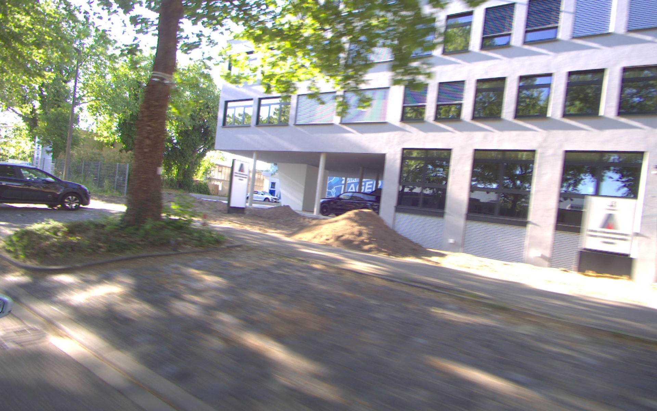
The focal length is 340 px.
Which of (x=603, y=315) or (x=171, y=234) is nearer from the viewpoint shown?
(x=603, y=315)

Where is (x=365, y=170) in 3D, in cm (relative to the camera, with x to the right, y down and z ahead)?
(284, -336, 2666)

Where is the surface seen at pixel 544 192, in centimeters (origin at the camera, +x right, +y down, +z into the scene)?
(929, -93, 1464)

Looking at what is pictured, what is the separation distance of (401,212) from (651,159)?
1002cm

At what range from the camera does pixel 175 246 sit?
273 inches

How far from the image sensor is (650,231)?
42.1 feet

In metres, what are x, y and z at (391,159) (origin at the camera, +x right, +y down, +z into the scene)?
(3.31, -2.89, 18.29)

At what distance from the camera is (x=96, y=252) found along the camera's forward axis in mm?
5764

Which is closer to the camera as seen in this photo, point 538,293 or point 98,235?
point 98,235

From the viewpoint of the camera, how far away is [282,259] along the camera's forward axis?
739 centimetres

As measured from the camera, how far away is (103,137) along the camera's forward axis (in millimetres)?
42814

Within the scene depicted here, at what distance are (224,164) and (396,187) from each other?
51.4m

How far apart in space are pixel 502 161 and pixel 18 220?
17880mm

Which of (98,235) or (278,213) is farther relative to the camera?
(278,213)

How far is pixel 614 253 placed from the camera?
398 inches

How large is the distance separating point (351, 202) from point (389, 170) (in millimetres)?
3254

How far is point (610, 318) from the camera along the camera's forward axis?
5110 millimetres

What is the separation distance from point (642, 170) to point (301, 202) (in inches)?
825

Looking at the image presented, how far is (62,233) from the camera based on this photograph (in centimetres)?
622

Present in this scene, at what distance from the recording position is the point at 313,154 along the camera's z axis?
2181cm

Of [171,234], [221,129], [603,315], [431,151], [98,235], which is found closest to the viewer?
[603,315]

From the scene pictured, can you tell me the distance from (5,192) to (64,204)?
1645 millimetres

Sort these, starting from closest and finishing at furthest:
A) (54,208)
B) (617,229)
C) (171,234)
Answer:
(171,234) < (617,229) < (54,208)
